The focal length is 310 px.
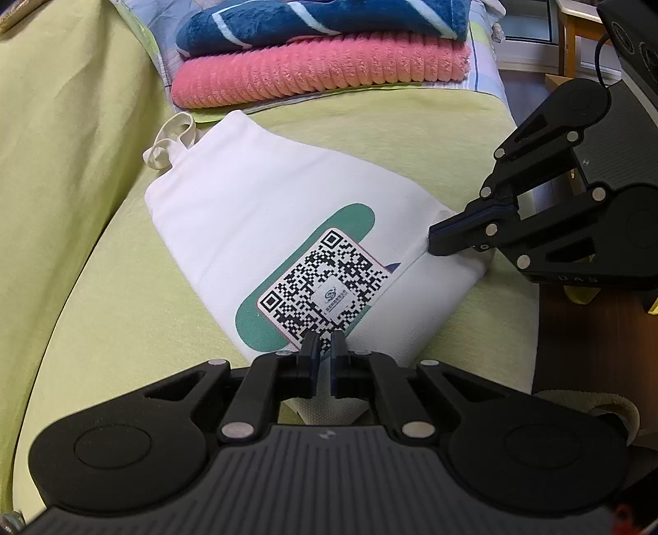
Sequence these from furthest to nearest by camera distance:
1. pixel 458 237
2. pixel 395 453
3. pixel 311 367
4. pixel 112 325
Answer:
1. pixel 112 325
2. pixel 458 237
3. pixel 311 367
4. pixel 395 453

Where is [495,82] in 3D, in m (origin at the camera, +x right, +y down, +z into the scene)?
(0.221, -0.252, 0.314)

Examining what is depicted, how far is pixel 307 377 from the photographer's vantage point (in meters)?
0.105

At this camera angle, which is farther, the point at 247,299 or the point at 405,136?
the point at 405,136

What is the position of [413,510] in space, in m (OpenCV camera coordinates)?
(0.013, 0.037, 0.035)

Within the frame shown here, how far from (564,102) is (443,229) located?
10.7cm

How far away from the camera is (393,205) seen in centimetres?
19.3

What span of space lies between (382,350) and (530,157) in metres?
0.128

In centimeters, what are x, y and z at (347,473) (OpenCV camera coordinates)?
(0.3, 3.5, 4.5)

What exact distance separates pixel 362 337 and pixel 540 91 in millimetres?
1360

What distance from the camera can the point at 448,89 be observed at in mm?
309

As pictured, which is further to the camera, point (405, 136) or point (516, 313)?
point (405, 136)

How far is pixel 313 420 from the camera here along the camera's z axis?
0.470ft

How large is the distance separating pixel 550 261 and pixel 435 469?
0.337ft

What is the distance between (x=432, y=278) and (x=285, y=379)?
10.6 centimetres

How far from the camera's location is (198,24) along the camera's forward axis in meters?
0.355

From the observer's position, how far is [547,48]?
2.893 ft

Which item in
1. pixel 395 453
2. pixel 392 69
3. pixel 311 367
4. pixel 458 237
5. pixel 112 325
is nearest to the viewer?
pixel 395 453

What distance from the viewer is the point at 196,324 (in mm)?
219

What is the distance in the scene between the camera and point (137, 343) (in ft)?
0.770

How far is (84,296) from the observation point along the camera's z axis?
319mm

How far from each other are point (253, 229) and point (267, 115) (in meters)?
0.293

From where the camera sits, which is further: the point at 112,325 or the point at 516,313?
the point at 112,325
